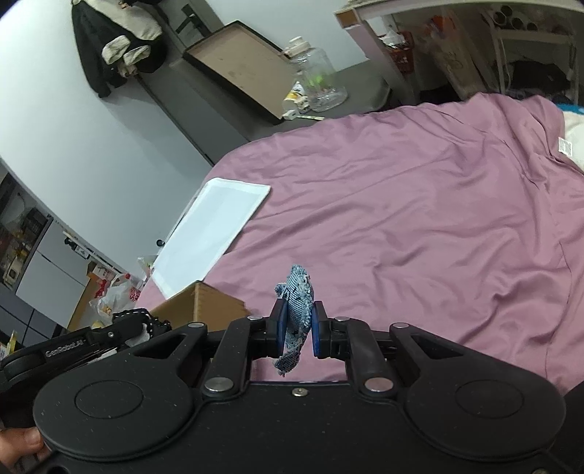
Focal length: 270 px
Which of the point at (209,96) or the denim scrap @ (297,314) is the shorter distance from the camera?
The denim scrap @ (297,314)

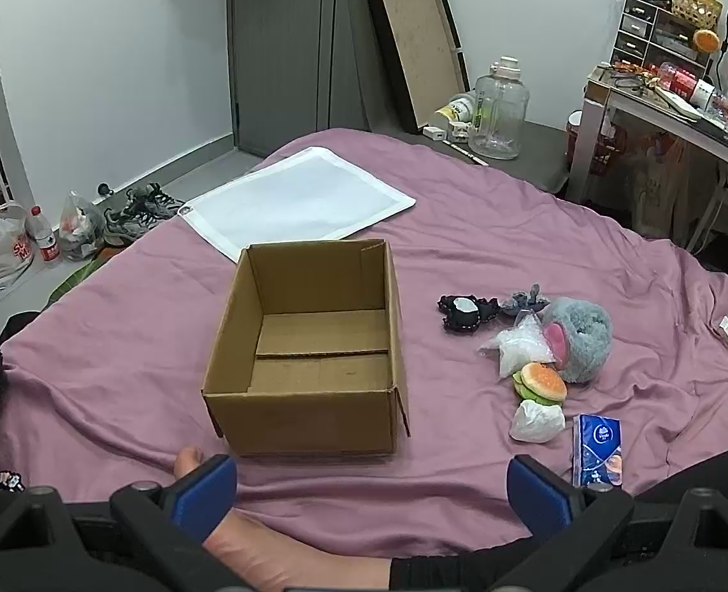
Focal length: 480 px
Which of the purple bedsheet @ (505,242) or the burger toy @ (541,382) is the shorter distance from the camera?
The burger toy

